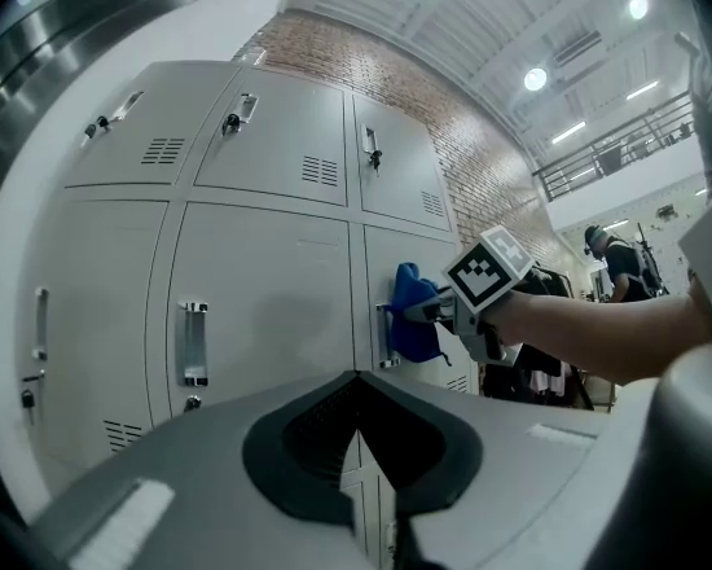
1. camera to pixel x=328, y=330 distance pls
In centimeters, please. Don't use digits.
twenty-nine centimetres
2. Compare the depth of pixel x=462, y=154 and pixel x=518, y=137. Which is farther?
pixel x=518, y=137
3. I need to know which is nearer the camera, pixel x=303, y=245 or pixel x=224, y=298.
pixel x=224, y=298
4. Please report the distance between the lens and pixel x=198, y=316. In centimeters, please. Don't use digits.
twenty-one centimetres
5. What distance is pixel x=264, y=276 from the camera at, in centimeters? Don't use digits.
twenty-six centimetres
6. what is distance between pixel x=303, y=245 and pixel x=518, y=137
In centimeters, please. Don't use digits.
five hundred eighty-seven centimetres
7. how far is it pixel x=224, y=298 to pixel x=462, y=154
In centimeters, please. Don't use digits.
two hundred thirty-eight centimetres
